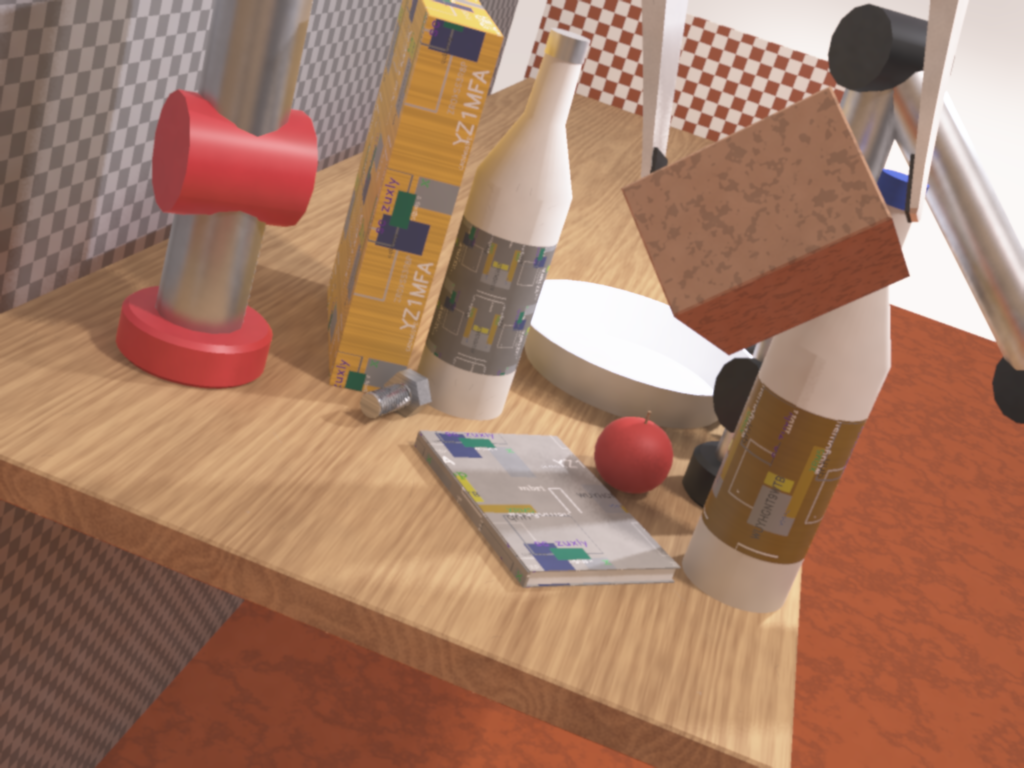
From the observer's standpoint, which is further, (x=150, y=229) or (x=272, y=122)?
(x=150, y=229)

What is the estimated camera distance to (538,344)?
1133 millimetres

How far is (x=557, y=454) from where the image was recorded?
0.98 m

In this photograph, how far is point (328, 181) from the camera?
1.51m

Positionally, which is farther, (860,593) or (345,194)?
(860,593)

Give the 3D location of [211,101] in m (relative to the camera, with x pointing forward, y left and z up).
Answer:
(0.881, 0.204, 0.192)

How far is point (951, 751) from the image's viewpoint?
96.40 inches

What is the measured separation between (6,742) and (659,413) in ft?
2.78

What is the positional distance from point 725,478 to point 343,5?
38.72 inches

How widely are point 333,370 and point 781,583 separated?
1.221 ft

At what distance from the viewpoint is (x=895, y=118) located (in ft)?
2.97

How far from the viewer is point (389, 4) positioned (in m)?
1.79

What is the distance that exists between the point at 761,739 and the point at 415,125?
1.572 ft

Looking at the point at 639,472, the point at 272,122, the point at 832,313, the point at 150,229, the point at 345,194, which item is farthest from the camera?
the point at 345,194

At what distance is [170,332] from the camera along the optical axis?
36.30 inches

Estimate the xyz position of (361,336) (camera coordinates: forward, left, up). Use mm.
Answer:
(991, 115, 36)

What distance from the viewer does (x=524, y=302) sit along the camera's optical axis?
99.5 centimetres
